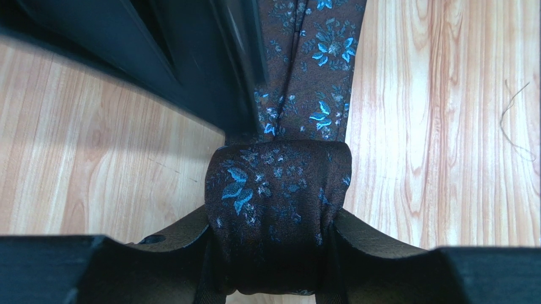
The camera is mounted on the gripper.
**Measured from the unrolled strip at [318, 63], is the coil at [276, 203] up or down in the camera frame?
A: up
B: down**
B

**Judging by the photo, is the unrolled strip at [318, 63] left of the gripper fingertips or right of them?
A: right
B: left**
A

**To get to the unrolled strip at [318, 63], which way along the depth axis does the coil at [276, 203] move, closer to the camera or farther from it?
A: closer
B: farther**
B

